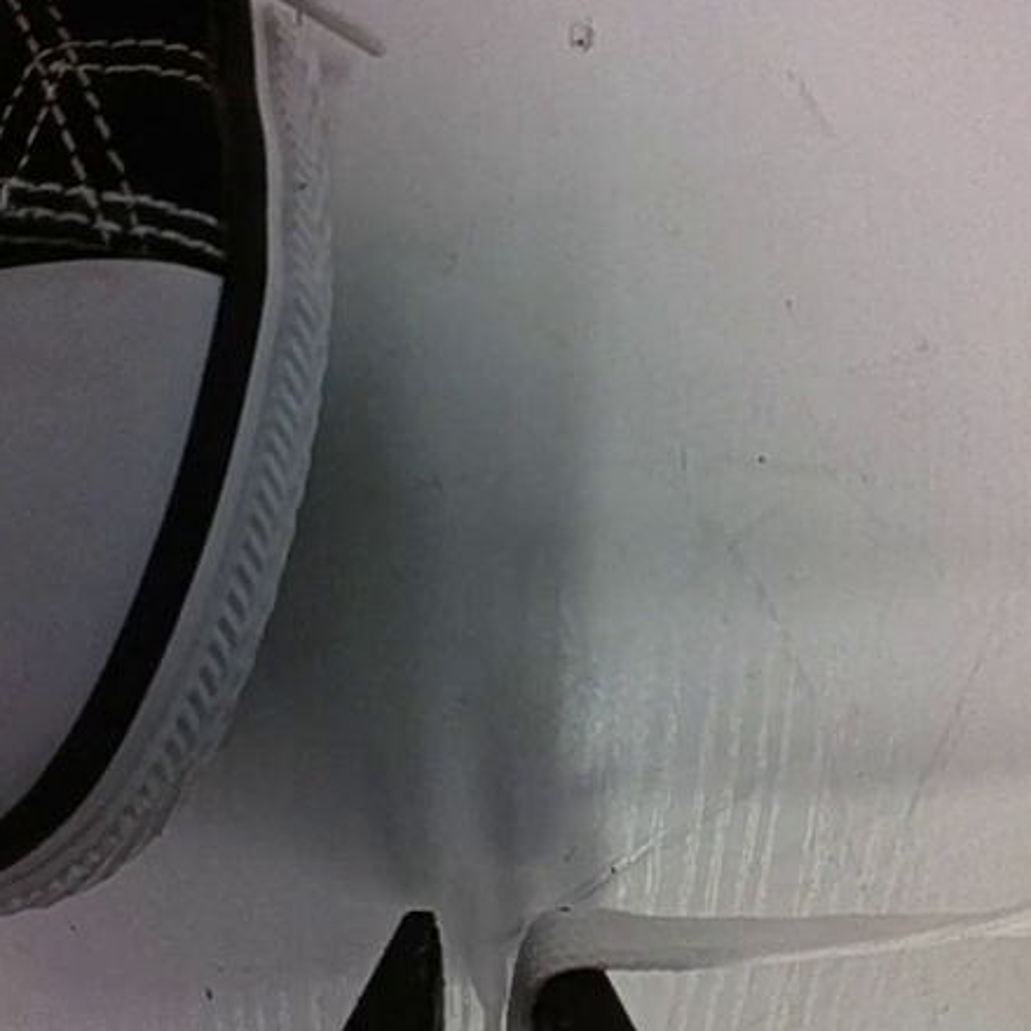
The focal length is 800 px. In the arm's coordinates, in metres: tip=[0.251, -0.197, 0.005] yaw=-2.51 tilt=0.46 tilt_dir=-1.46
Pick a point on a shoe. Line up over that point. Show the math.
Shoe: pixel (52, 228)
Spot straight below the gripper: (485, 903)
Error right in the picture ~ -0.044 m
Error up in the picture ~ 0.078 m
Picture right, in the arm's axes = (cos(yaw), sin(yaw)) = (cos(-2.51), sin(-2.51)) = (-0.807, -0.590)
Picture up, in the arm's axes = (-sin(yaw), cos(yaw)) = (0.590, -0.807)
Move = error right * picture right + error up * picture up = -0.044 * (-0.807, -0.590) + 0.078 * (0.590, -0.807) = (0.082, -0.037) m
New position = tip + move = (0.251, -0.197) + (0.082, -0.037) = (0.333, -0.234) m
Distance to move = sqrt(0.082**2 + (-0.037)**2) = 0.090 m
Lined up before the move (within 0.02 m)? 0.090 >= 0.02, so no
